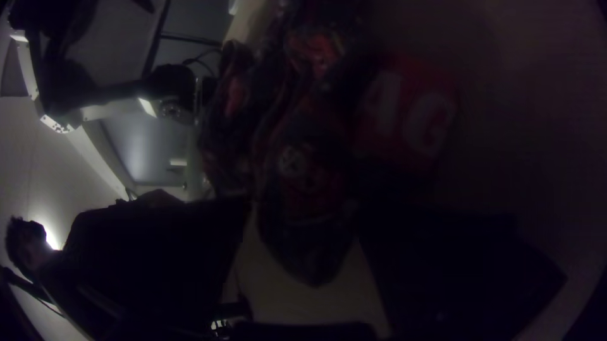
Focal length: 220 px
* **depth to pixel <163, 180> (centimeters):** 327
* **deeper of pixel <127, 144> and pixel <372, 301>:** pixel <127, 144>
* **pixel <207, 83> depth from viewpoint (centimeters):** 32
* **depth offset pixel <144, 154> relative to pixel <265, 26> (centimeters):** 255
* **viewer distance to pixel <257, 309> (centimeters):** 24
